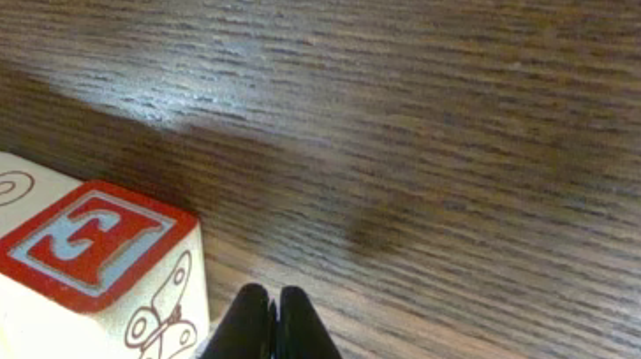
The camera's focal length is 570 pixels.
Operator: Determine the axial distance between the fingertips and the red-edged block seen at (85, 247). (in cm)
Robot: 1.2 cm
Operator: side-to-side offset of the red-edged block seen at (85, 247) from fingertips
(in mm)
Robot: 34 mm left
